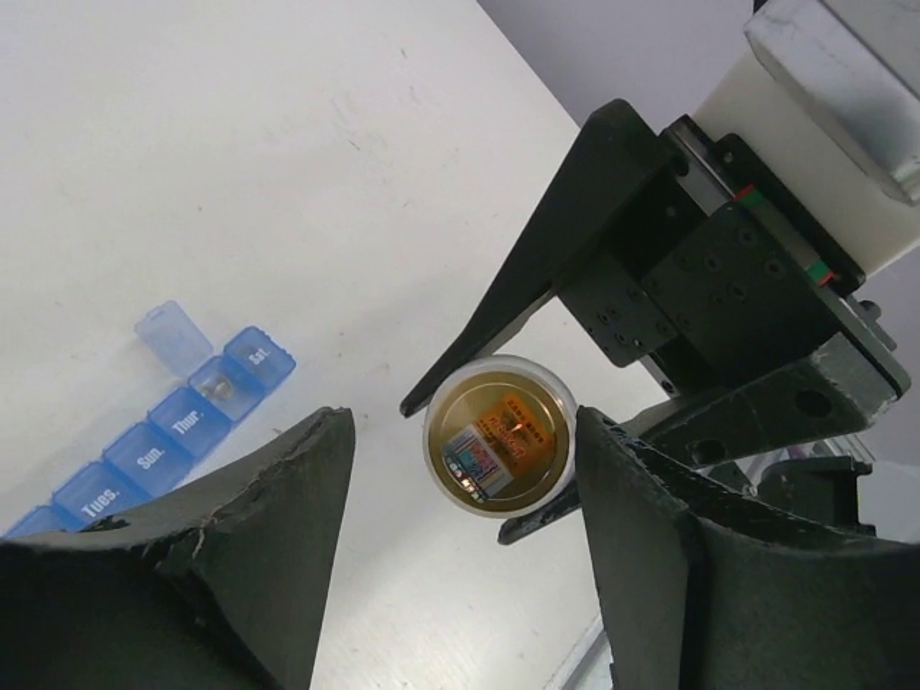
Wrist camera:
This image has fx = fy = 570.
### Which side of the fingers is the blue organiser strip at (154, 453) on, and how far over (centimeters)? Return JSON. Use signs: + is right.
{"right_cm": -16.5}

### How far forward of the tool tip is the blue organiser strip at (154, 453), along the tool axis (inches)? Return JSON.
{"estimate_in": 2.6}

